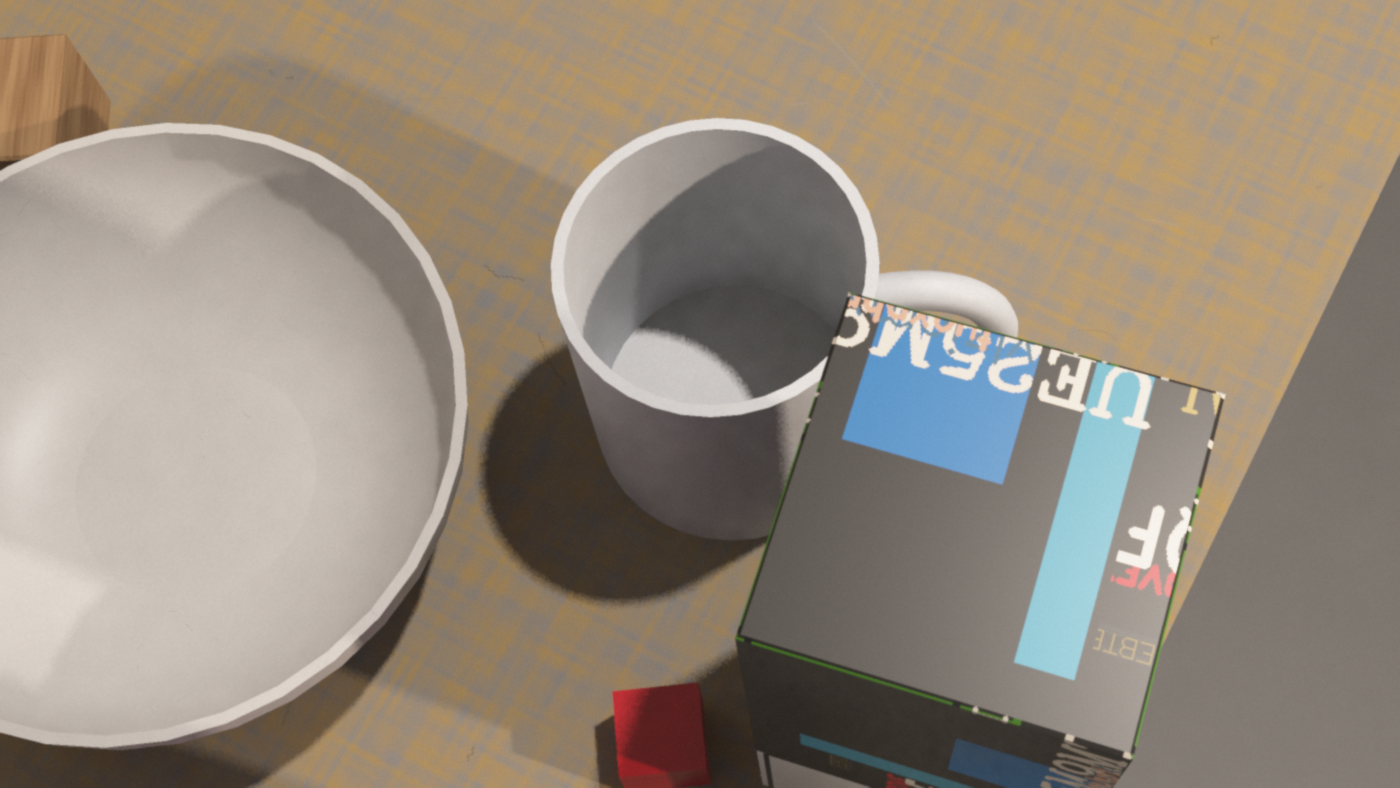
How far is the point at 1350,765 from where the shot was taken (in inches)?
53.29

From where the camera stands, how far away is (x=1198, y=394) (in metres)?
0.358

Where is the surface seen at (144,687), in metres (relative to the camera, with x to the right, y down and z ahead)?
(-0.149, 0.079, 0.537)

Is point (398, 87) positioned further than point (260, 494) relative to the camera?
Yes

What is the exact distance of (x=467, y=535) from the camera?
56.4 centimetres

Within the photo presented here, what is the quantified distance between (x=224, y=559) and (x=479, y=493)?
0.241ft

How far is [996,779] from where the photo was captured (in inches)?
15.20

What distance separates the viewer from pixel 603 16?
623mm

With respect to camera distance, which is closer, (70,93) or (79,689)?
(79,689)

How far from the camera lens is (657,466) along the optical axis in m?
0.512

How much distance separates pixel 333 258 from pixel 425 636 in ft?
0.365

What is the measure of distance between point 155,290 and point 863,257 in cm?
22.0

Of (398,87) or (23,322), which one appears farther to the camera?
(398,87)

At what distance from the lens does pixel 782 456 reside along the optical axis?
0.502 meters

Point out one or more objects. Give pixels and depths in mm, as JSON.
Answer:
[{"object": "cube", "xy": [661, 737], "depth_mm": 516}, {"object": "box", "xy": [969, 561], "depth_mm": 350}]

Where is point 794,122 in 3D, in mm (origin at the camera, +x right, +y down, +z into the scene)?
(29, -82, 605)

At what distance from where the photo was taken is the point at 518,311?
588mm

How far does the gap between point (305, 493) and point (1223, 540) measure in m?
0.980
